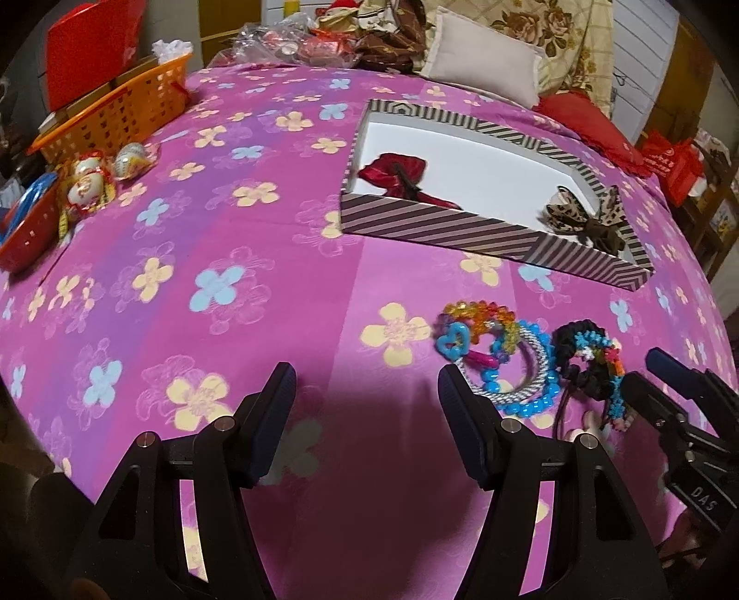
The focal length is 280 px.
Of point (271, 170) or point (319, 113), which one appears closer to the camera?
point (271, 170)

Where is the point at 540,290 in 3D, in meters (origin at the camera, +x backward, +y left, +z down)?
(-0.195, -0.138, -0.009)

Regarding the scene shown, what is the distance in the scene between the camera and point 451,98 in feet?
1.46

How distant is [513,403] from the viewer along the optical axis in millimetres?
138

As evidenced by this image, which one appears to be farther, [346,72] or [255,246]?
[346,72]

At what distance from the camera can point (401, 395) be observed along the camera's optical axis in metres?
0.14

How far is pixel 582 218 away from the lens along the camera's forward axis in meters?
0.23

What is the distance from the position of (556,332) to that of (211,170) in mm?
349

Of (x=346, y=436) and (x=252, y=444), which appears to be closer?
(x=252, y=444)

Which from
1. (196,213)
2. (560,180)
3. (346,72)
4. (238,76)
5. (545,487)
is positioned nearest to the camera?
(545,487)

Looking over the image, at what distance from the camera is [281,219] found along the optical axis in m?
0.21

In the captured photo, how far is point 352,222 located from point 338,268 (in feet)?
0.12

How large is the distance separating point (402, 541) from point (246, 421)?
0.10m

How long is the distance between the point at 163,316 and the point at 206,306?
0.111ft

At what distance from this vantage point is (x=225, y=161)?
0.26m

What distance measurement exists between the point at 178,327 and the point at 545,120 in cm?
72.2

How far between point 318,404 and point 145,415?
10.6 centimetres

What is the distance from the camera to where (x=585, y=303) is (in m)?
0.19

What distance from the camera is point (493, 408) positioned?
0.08 meters

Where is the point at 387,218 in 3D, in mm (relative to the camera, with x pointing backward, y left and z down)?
(-187, -15, -57)

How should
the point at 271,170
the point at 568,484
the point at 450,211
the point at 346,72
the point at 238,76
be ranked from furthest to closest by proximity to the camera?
the point at 346,72
the point at 238,76
the point at 271,170
the point at 450,211
the point at 568,484

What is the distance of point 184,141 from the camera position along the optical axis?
280 mm

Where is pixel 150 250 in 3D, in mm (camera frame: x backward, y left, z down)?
(-183, 177, -42)
